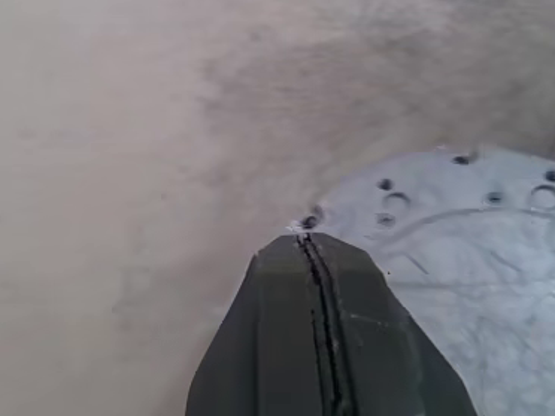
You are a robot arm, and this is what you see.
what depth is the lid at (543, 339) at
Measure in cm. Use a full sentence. The depth of the lid at (543, 339) is 9.4 cm.
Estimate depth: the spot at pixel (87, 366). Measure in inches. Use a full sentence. Seen from the camera, the spot at pixel (87, 366) lies at a depth of 4.7 in.
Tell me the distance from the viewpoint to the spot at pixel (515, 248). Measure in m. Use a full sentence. In this image, the depth of the spot at pixel (515, 248) is roughly 0.102 m.
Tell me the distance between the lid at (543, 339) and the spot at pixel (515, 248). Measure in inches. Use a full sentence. The straight-line distance between the lid at (543, 339) and the spot at pixel (515, 248) is 0.6 in.
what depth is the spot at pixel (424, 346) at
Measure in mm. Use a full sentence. The camera is separated from the spot at pixel (424, 346) by 71 mm.
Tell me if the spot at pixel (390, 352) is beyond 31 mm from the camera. yes
